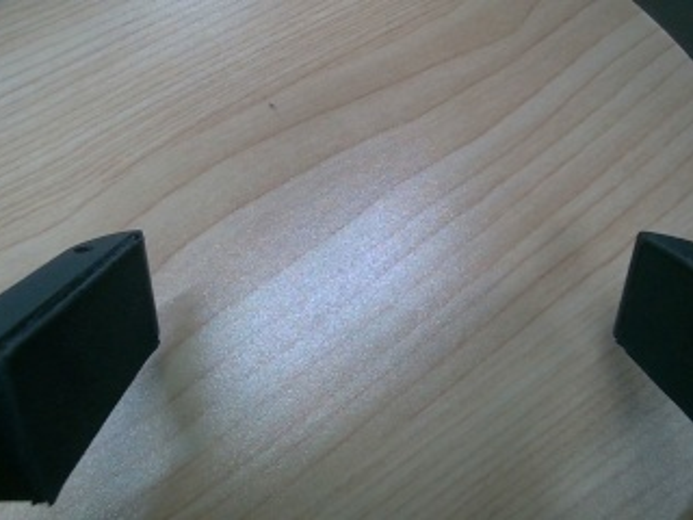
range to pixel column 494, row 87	0.13 m
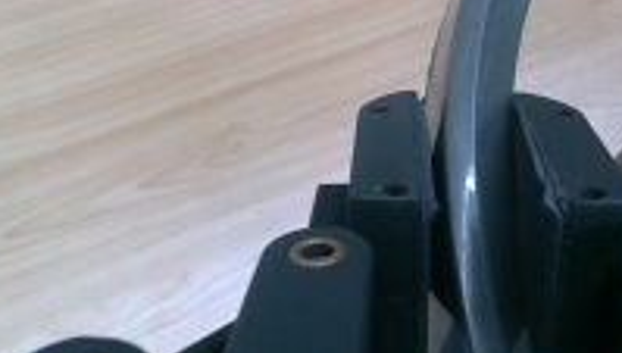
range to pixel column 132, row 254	0.41 m
